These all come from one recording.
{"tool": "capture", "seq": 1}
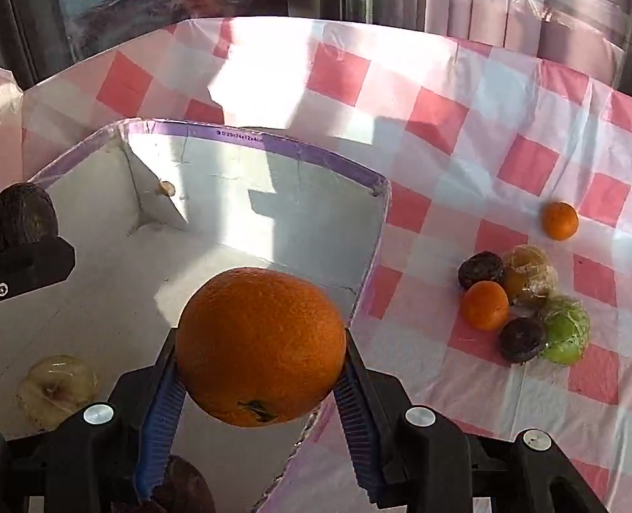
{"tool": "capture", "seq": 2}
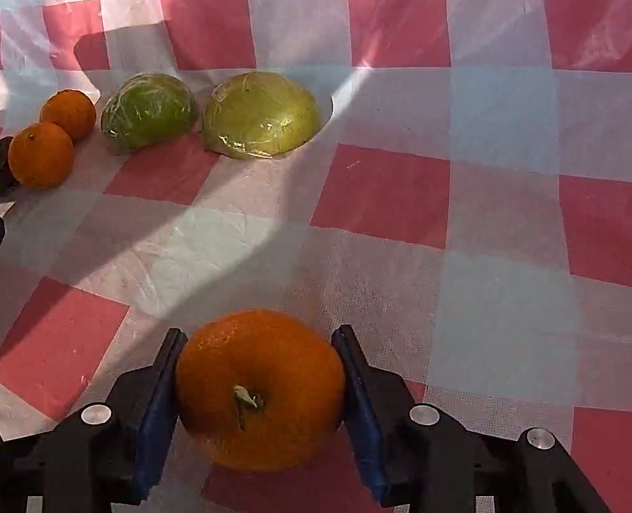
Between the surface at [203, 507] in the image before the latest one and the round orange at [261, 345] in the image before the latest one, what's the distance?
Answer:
5.3 inches
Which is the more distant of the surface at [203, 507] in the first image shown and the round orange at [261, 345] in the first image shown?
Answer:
the surface at [203, 507] in the first image shown
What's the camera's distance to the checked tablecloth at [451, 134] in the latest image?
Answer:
7.4 inches
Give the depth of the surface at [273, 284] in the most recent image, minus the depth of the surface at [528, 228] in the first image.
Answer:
-9.5 inches
